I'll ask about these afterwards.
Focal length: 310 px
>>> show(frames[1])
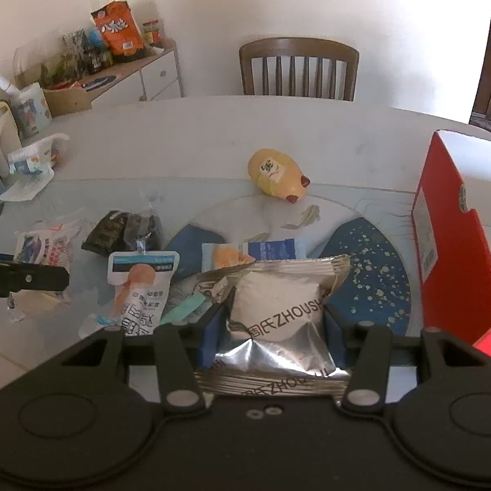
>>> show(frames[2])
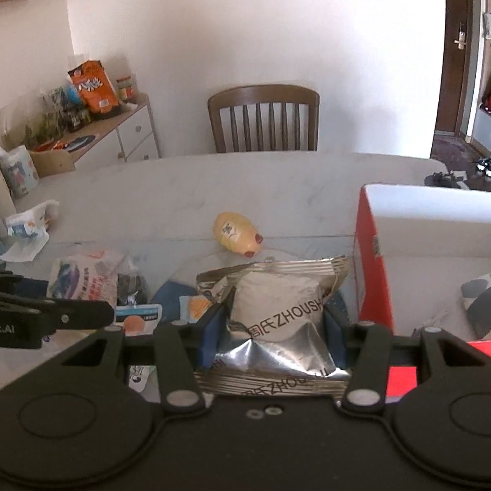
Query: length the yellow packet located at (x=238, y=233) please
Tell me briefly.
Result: Best guess, 3.0 inches.
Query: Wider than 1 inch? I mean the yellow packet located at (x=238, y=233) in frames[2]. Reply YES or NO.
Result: YES
